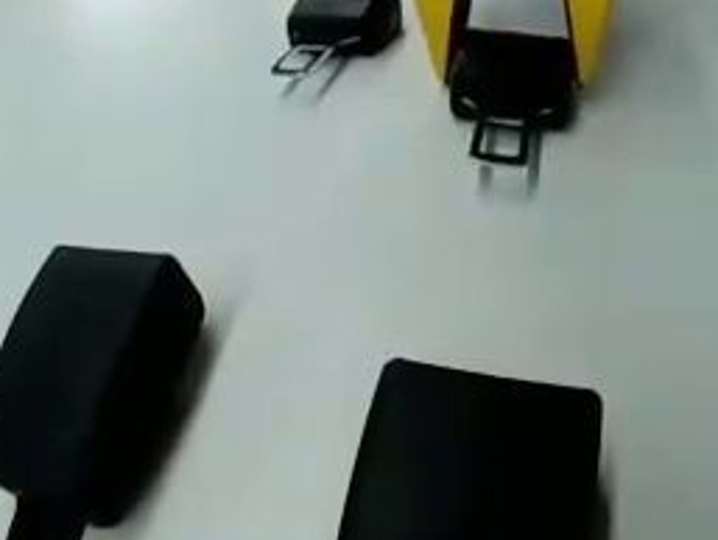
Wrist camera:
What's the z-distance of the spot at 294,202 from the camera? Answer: Depth: 21.4 cm.
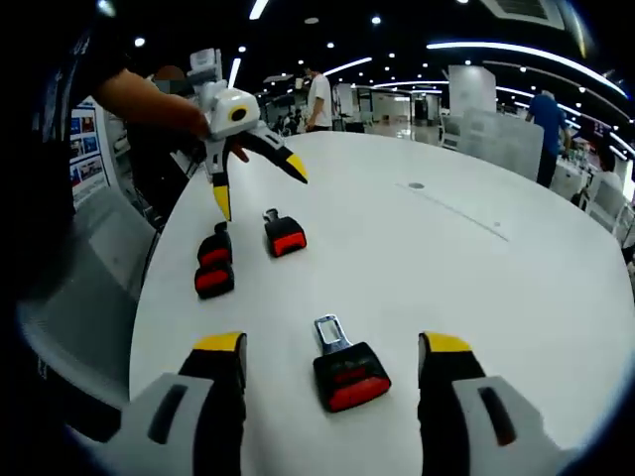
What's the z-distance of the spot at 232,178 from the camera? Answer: Depth: 69.5 cm.
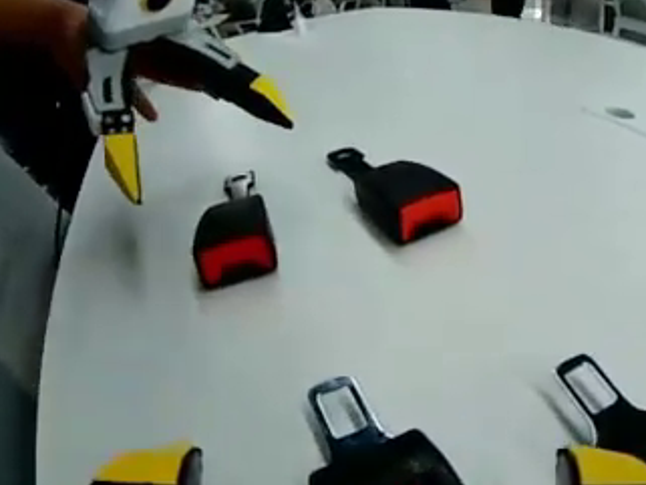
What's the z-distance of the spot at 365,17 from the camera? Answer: Depth: 135.9 cm.
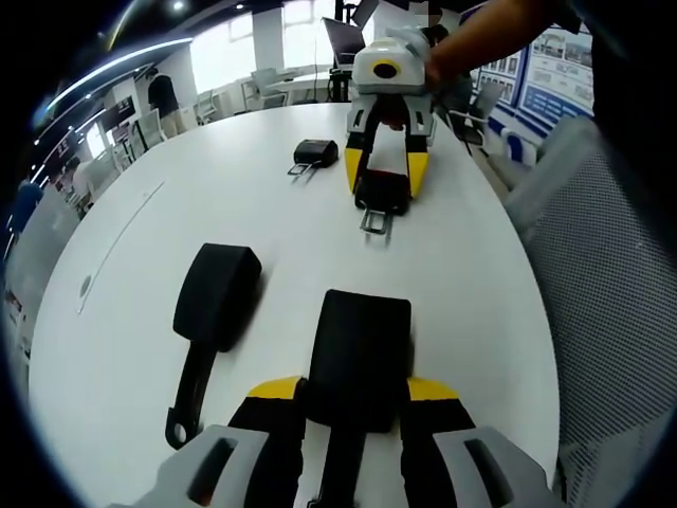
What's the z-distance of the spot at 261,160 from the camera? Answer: Depth: 29.2 cm.
